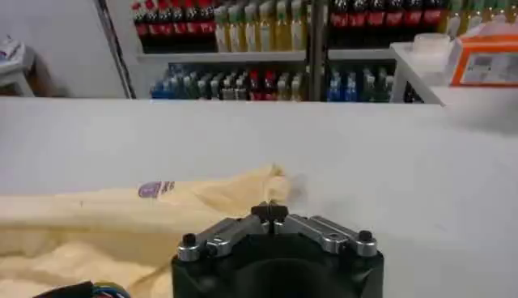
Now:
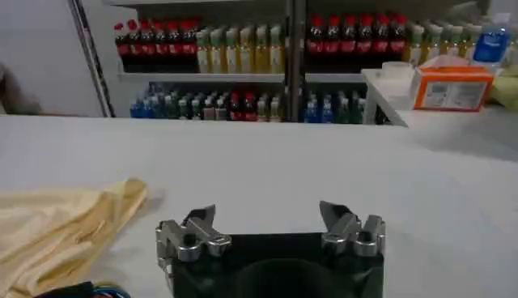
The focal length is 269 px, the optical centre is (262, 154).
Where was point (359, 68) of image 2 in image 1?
[388, 42]
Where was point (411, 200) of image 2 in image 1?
[448, 187]
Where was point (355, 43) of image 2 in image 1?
[384, 14]
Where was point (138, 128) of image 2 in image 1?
[154, 109]
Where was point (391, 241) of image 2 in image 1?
[425, 234]
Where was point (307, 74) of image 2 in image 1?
[330, 51]
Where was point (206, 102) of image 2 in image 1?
[225, 82]
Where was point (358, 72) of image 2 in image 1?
[387, 47]
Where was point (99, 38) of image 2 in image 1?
[117, 19]
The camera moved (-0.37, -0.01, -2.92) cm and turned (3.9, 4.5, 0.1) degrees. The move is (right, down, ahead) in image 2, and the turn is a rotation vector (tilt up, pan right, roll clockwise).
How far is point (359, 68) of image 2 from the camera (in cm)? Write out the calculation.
Same point in image 1: (388, 42)
Lens distortion: small
Without the rotation = (388, 42) rotated by (-3.9, -4.5, -0.1) degrees = (360, 66)
Shift in y = 66 - 68 = -2 px, too small to triangulate
Depth by eye ≈ 125.4 cm
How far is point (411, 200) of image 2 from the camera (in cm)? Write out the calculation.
Same point in image 1: (448, 187)
Lens distortion: small
Without the rotation = (448, 187) rotated by (-3.9, -4.5, -0.1) degrees = (420, 203)
Shift in x = 420 - 411 = 9 px, too small to triangulate
Depth by eye ≈ 36.8 cm
